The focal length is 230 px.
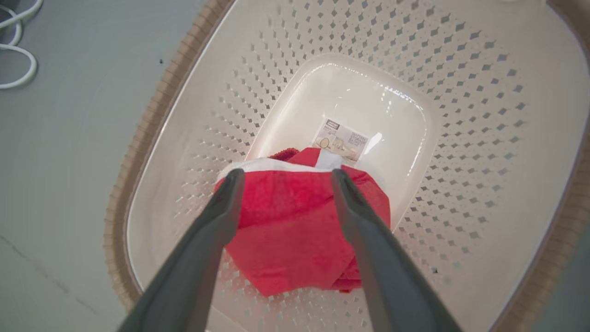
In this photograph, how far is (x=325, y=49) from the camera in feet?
0.81

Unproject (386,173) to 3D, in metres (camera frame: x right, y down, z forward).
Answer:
(0.108, 0.016, 0.264)

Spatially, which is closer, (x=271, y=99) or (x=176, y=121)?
(x=176, y=121)

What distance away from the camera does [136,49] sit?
318 millimetres

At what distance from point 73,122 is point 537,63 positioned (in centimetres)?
51.9

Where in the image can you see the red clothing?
(286, 230)

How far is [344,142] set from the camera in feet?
0.89

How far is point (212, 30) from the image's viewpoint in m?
0.15

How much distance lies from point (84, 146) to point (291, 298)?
0.36 metres

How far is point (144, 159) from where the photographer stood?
153mm

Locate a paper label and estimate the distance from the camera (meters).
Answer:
(341, 140), 0.272 meters

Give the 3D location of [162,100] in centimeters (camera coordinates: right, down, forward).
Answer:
(-8.7, -3.9, 14.7)

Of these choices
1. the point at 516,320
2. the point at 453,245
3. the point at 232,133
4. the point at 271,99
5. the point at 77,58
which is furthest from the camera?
the point at 77,58

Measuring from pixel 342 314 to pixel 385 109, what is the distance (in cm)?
21.9

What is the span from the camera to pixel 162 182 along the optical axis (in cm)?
17.4

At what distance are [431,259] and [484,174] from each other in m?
0.07

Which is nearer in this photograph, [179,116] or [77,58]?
[179,116]

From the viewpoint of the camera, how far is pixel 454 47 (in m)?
0.18

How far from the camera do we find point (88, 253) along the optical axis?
12.23 inches
